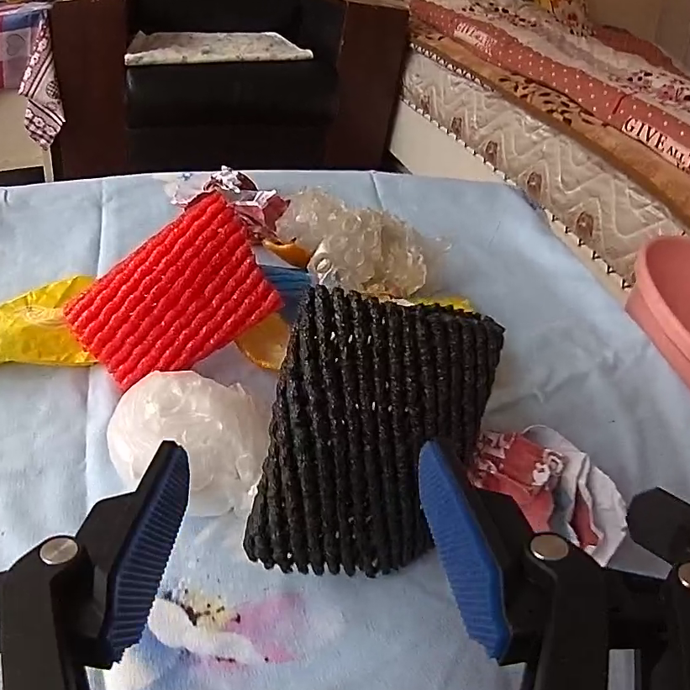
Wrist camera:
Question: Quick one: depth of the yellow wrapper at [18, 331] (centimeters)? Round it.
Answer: approximately 23 centimeters

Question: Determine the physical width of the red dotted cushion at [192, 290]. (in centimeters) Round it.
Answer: approximately 6 centimeters

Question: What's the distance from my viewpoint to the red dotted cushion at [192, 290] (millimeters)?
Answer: approximately 228 millimeters

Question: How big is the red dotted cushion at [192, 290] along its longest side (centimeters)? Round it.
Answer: approximately 9 centimeters

